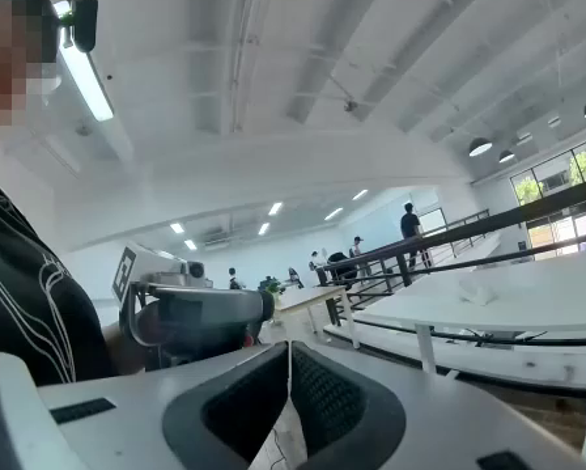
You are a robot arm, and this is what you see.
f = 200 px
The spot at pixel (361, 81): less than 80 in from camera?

No

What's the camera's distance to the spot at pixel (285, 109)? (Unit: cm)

329.9

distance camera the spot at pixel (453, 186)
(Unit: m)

5.255

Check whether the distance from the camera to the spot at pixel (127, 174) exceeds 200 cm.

Yes

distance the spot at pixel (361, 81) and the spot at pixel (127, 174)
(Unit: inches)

167.3

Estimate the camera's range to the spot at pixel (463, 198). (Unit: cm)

529.2

